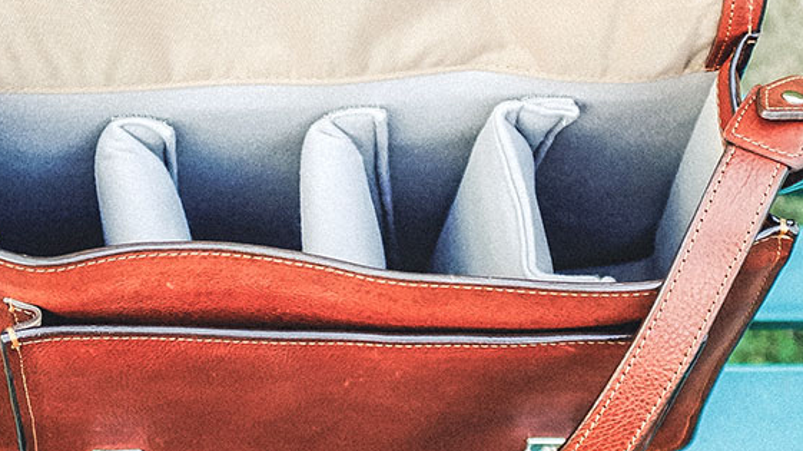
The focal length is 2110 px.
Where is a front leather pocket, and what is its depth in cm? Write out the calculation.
Position in the image: (291, 410)
Endpoints: (19, 423), (599, 393)
Apparent size = √((599 − 19)² + (423 − 393)²) = 581 px
True size ≈ 23.1 cm
Distance from the camera = focal length × true size / apparent size = 2110 × 23.1 / 581 = 83.9 cm
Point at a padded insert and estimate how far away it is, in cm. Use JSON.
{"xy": [271, 138], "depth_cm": 92.0}
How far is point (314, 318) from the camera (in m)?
0.81
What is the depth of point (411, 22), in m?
0.89
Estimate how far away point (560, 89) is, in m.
0.91
